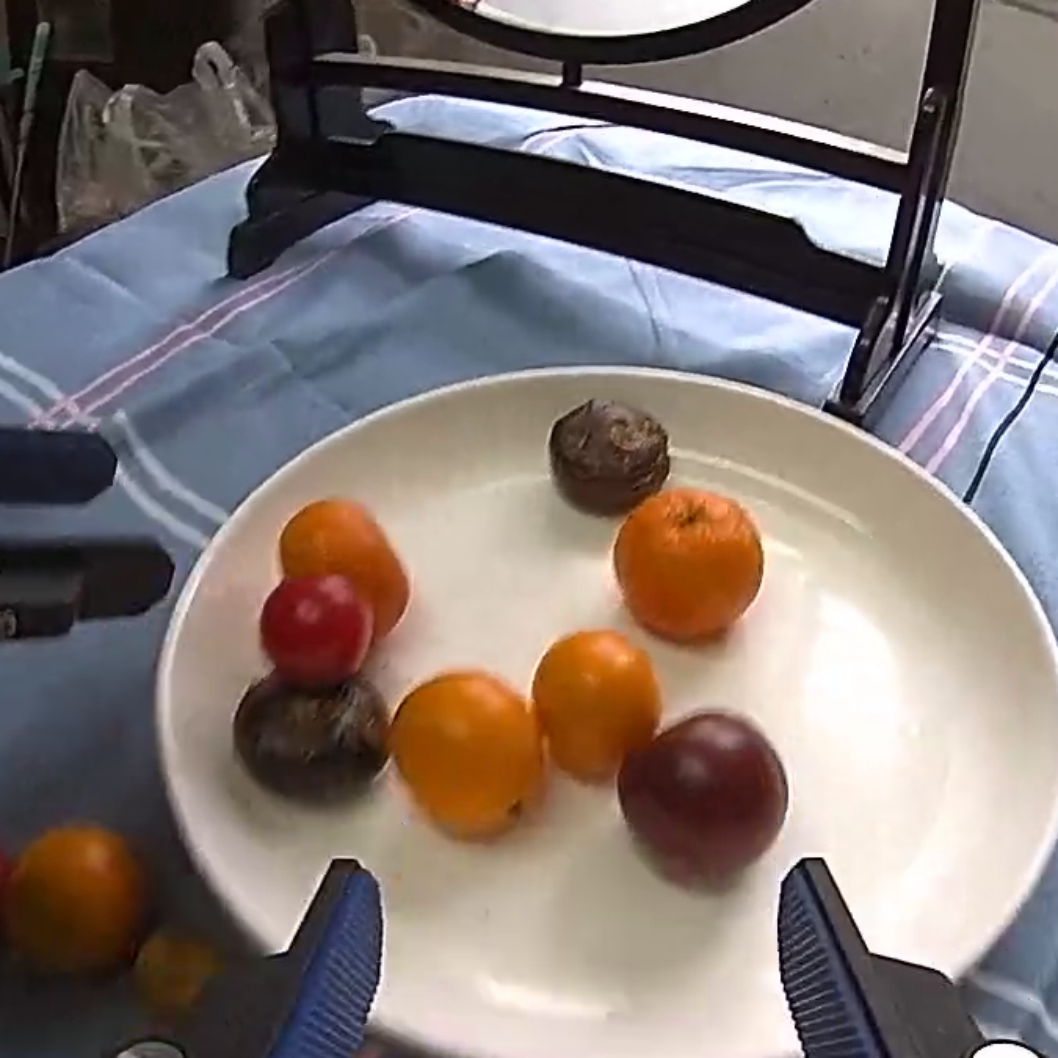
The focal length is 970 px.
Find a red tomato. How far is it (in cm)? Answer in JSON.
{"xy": [320, 627], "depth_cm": 23.7}
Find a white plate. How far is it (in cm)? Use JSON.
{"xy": [894, 649], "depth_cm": 29.3}
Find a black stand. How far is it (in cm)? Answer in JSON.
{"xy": [337, 160], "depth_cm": 49.3}
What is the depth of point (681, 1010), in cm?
21.0
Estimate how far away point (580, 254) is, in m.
0.48
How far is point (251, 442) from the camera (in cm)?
37.3
